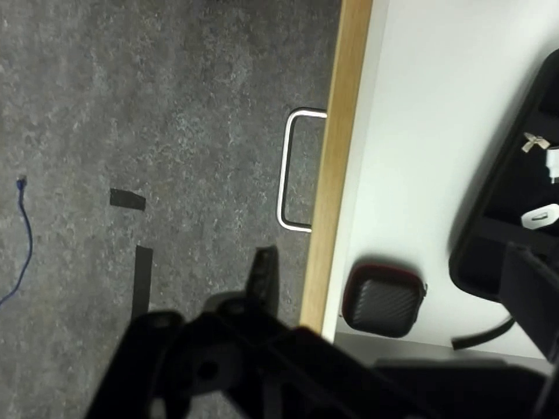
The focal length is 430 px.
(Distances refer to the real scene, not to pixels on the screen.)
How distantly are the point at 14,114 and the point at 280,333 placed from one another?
1311 millimetres

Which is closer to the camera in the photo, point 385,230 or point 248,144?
point 385,230

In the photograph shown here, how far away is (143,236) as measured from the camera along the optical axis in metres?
1.238

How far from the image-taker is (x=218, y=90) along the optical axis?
1.096m

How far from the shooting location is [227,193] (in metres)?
1.173

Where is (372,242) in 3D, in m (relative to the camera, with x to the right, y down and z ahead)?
(0.094, 0.033, 0.424)

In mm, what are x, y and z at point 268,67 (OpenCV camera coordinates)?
(-27, -352, 1065)

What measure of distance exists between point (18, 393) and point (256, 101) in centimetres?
121.7

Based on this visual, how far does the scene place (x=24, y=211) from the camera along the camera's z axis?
1.254m

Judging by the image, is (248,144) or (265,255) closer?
(265,255)

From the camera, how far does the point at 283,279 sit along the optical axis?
1.226 m

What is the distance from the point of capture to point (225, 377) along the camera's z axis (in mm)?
117

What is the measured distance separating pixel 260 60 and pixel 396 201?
0.763m

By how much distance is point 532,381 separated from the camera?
8.8 centimetres

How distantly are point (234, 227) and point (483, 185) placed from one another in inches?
34.49

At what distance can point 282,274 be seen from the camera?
4.010 feet
